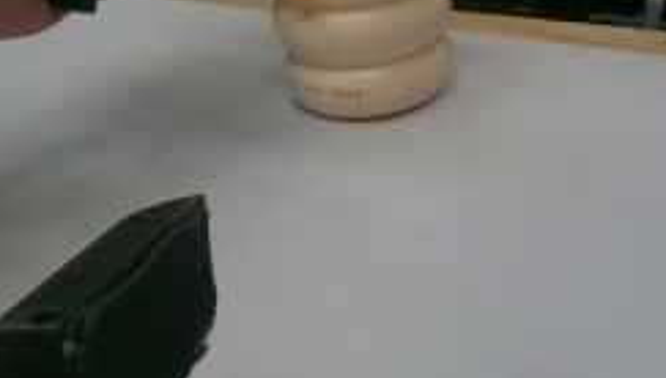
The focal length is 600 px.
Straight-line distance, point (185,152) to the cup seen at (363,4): 5.0in.
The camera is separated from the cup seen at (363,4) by 12.0in.
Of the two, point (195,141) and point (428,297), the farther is point (195,141).
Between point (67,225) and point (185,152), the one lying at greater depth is point (185,152).
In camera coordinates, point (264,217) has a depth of 10.9in.
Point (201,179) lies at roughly 12.4in from the camera.
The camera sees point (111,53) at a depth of 19.7in.
